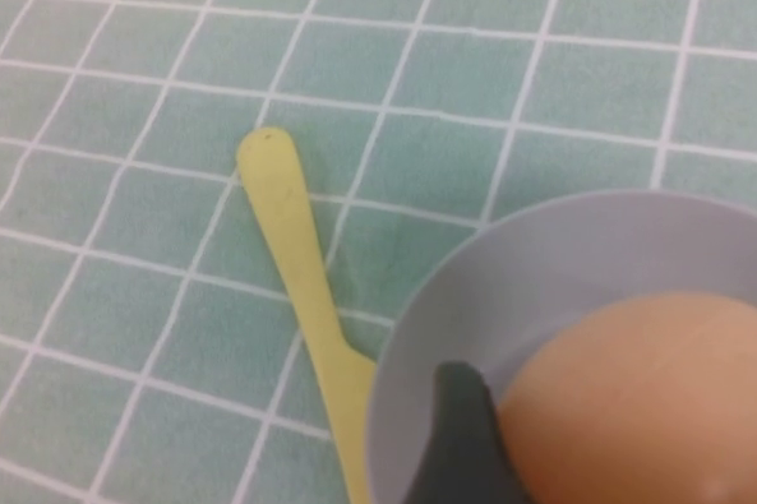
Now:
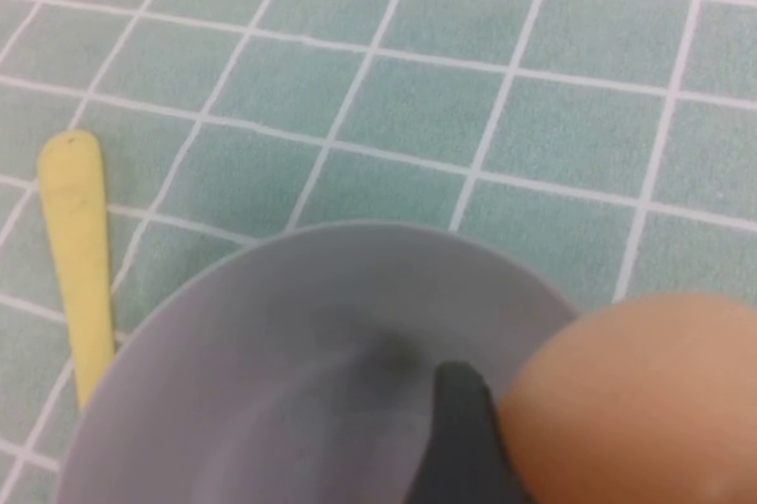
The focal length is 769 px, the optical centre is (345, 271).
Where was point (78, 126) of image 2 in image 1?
[265, 124]
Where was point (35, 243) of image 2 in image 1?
[243, 231]
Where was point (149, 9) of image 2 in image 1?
[315, 12]
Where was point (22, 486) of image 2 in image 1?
[272, 447]
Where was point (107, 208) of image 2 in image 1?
[309, 196]
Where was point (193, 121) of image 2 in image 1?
[376, 113]
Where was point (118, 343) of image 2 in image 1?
[341, 317]
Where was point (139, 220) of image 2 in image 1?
[340, 205]
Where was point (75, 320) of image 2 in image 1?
[298, 298]
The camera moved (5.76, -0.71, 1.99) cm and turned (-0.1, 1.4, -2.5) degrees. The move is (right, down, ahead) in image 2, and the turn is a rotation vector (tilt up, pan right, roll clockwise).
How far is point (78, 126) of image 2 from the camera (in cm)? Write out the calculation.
Match in image 1: (265, 124)
Lens distortion: small
Without the rotation = (265, 124) rotated by (0.1, -1.4, 2.5) degrees = (252, 118)
Parallax in x = 252 − 78 = 174 px
Pixels from centre = 252 − 345 = -93 px
Depth = (focal length × move right − pixels from centre × move ahead) / parallax = (769 × 5.76 − (-93) × 1.99) / 174 = (4429.44 − (-185.07)) / 174 = 4614.51 / 174 = 26.5 cm
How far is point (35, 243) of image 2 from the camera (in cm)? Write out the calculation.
Match in image 1: (243, 231)
Lens distortion: small
Without the rotation = (243, 231) rotated by (0.1, -1.4, 2.5) degrees = (226, 225)
Parallax in x = 226 − 35 = 191 px
Pixels from centre = 226 − 345 = -119 px
Depth = (focal length × move right − pixels from centre × move ahead) / parallax = (769 × 5.76 − (-119) × 1.99) / 191 = (4429.44 − (-236.81)) / 191 = 4666.25 / 191 = 24.4 cm
